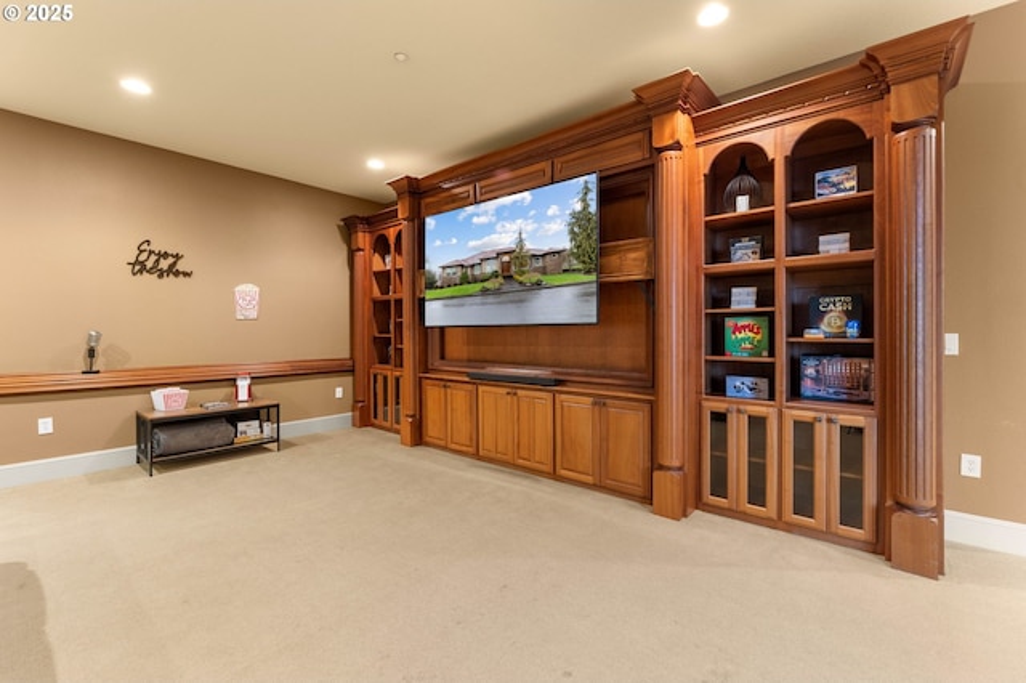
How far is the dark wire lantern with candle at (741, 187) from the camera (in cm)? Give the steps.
Endpoints: (747, 162), (724, 209)
True size: about 34.6 cm
Size in the image = sqrt((747 - 724)^2 + (209 - 162)^2) = 52 px
Focal length: about 460 px
Depth = focal length * true size / size in the image = 460 * 34.6 / 52 = 306.1 cm
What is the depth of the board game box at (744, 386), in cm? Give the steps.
Endpoints: (724, 386), (769, 389)
True size: about 28.5 cm
Size in the image = sqrt((769 - 724)^2 + (389 - 386)^2) = 45 px
Depth = focal length * true size / size in the image = 460 * 28.5 / 45 = 291.3 cm
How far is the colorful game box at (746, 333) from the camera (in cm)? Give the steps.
Endpoints: (723, 336), (769, 336)
True size: about 29.2 cm
Size in the image = 769 - 723 = 46 px
Depth = focal length * true size / size in the image = 460 * 29.2 / 46 = 292.0 cm
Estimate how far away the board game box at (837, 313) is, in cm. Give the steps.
Endpoints: (808, 316), (862, 316)
True size: about 31.3 cm
Size in the image = 862 - 808 = 54 px
Depth = focal length * true size / size in the image = 460 * 31.3 / 54 = 266.6 cm
